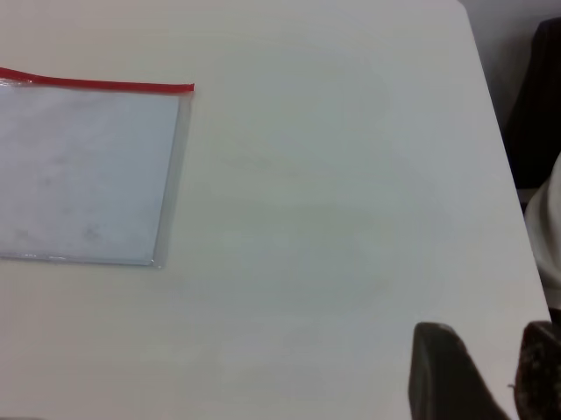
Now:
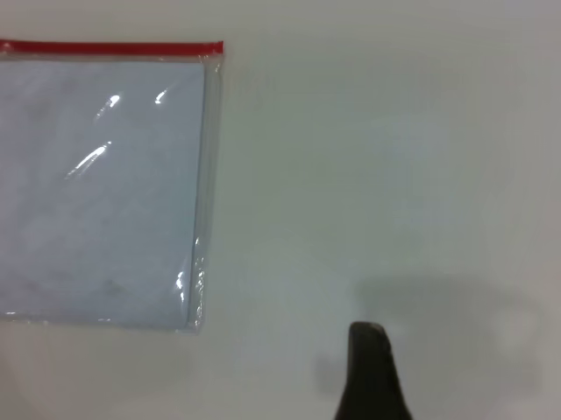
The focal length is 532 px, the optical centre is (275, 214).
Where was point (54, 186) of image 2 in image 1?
[51, 167]
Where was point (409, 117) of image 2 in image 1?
[325, 136]
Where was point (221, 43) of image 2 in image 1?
[192, 85]
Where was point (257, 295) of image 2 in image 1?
[210, 244]
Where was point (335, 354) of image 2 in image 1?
[271, 286]
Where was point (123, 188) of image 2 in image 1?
[107, 170]
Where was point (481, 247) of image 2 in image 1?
[379, 215]
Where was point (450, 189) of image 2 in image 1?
[355, 179]
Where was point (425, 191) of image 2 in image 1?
[338, 180]
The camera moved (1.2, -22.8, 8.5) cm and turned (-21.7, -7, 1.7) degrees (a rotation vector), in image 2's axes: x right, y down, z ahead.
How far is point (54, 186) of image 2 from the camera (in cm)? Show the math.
In image 1: (51, 167)
Lens distortion: small
Corrected for the turn = (51, 167) rotated by (21.7, 7, -1.7) degrees = (101, -40)
Shift in y = -40 - 186 = -226 px
Pixels from centre = -40 - 214 = -254 px
Depth = (focal length × move down - pixels from centre × move ahead) / shift = (532 × (-22.8) - (-254) × 8.5) / (-226) = (-12129.6 - (-2159)) / (-226) = -9970.6 / (-226) = 44.1 cm
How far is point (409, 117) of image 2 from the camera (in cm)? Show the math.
In image 1: (325, 136)
Lens distortion: small
Corrected for the turn = (325, 136) rotated by (21.7, 7, -1.7) degrees = (399, -101)
Shift in y = -101 - 117 = -218 px
Pixels from centre = -101 - 214 = -315 px
Depth = (focal length × move down - pixels from centre × move ahead) / shift = (532 × (-22.8) - (-315) × 8.5) / (-218) = (-12129.6 - (-2677.5)) / (-218) = -9452.1 / (-218) = 43.4 cm
